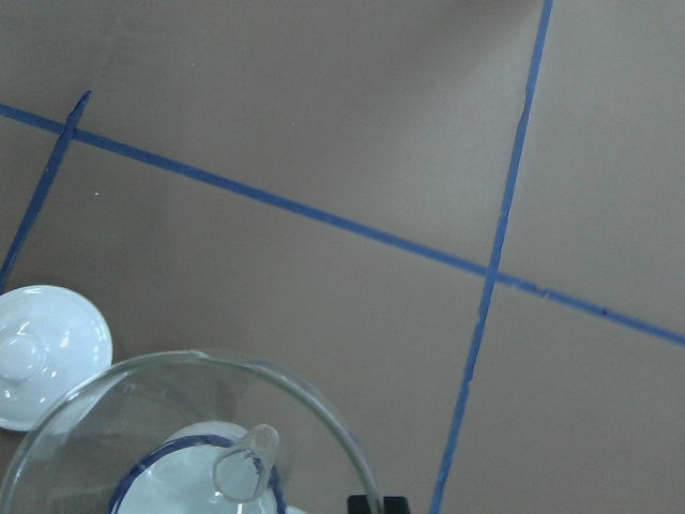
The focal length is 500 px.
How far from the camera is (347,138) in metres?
0.469

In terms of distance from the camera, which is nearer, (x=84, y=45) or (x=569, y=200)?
(x=84, y=45)

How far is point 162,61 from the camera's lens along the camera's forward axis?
445 millimetres

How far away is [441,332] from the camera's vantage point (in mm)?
459

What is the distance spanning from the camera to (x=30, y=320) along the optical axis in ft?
1.267

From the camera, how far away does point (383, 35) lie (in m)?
0.493

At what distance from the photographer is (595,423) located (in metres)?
0.477

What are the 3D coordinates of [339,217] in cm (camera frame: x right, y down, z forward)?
(-0.3, -3.8, 45.6)

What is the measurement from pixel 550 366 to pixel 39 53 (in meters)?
0.541

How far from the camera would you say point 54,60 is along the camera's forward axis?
42.7 centimetres

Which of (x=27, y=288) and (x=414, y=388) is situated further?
(x=414, y=388)

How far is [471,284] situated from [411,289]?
6.0 centimetres

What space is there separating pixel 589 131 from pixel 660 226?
126mm

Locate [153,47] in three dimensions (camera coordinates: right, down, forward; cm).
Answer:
(-17.0, -19.0, 44.5)

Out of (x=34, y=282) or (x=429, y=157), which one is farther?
(x=429, y=157)

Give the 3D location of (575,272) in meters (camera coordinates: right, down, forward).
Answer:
(0.232, 0.013, 0.497)

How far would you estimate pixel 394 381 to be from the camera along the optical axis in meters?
0.443

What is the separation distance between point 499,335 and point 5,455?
42.3cm

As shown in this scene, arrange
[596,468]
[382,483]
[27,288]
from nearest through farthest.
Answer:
1. [27,288]
2. [382,483]
3. [596,468]

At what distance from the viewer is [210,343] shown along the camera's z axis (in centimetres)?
41.7

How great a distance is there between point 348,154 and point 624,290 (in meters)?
0.312

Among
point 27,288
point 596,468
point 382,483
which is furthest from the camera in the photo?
point 596,468

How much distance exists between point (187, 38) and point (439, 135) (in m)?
0.252
